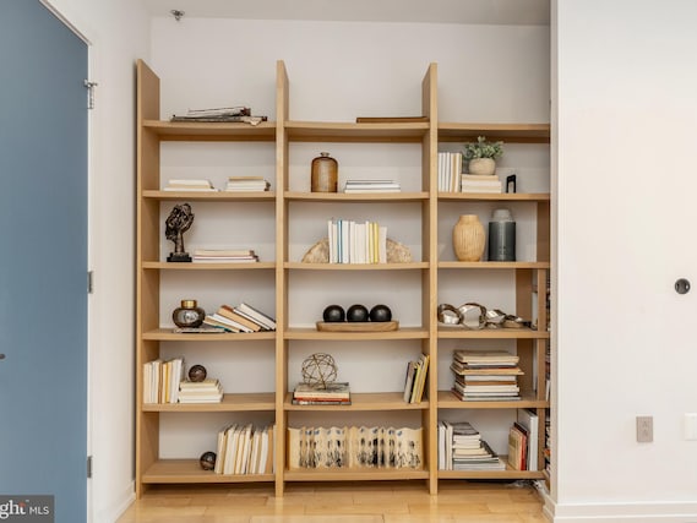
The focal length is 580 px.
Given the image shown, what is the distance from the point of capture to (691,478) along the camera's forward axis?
280 cm

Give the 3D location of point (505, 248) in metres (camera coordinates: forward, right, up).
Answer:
(3.20, 0.87, 0.07)

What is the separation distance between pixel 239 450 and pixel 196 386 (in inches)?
16.1

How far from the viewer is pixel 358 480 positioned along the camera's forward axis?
3294mm

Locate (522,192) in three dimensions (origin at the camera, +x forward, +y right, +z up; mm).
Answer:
(3423, 1031, 406)

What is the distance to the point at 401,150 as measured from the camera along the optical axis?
342 centimetres

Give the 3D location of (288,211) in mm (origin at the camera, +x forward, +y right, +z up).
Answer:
(3395, -349, 292)

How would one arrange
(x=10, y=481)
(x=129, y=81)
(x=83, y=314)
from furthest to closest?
(x=129, y=81), (x=83, y=314), (x=10, y=481)

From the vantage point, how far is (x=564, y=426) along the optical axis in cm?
280

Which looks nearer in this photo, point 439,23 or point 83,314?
point 83,314

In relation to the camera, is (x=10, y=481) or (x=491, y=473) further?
(x=491, y=473)

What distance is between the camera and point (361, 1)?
3.16 m

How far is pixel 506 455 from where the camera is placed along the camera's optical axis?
11.2 ft

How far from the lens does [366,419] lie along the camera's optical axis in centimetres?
342

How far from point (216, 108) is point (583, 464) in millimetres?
2755

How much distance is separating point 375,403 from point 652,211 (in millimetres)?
1703

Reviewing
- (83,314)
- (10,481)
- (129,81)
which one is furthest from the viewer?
(129,81)

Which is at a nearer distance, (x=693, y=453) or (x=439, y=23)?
(x=693, y=453)

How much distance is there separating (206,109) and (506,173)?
1789 millimetres

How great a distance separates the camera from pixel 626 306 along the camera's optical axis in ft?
9.21

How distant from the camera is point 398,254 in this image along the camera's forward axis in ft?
10.5

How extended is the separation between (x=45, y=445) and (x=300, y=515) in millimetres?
1264

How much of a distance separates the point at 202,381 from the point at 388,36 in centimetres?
225
